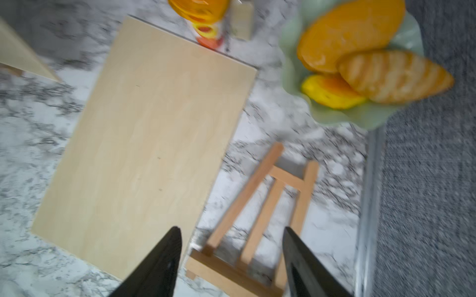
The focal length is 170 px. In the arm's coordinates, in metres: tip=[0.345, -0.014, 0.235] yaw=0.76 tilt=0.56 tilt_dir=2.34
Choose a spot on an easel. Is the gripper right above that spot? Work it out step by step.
Easel: pixel (264, 213)
Where the gripper would land: (233, 184)
Error right in the image ~ 0.058 m
Error up in the image ~ -0.048 m
Image right, in the arm's axes = (cos(yaw), sin(yaw)) = (cos(0.76), sin(0.76)) = (0.725, 0.689)
Image up, in the arm's axes = (-sin(yaw), cos(yaw)) = (-0.689, 0.725)
Move = error right * image right + error up * image up = 0.058 * (0.725, 0.689) + (-0.048) * (-0.689, 0.725) = (0.075, 0.005) m
New position = tip + move = (0.345, -0.014) + (0.075, 0.005) = (0.420, -0.009) m
Distance to move = sqrt(0.075**2 + 0.005**2) = 0.075 m
Lined up (within 0.02 m)? 0.075 >= 0.02, so no
